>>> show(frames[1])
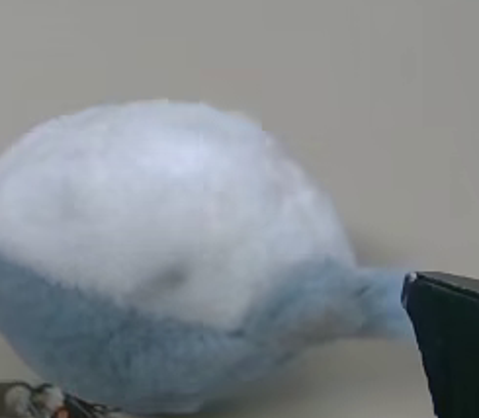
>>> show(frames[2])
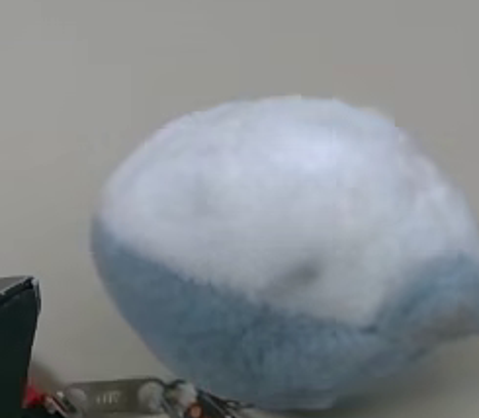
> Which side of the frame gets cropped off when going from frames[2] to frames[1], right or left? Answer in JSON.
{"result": "left"}
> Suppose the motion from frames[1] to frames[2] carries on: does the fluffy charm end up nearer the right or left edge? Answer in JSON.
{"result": "right"}
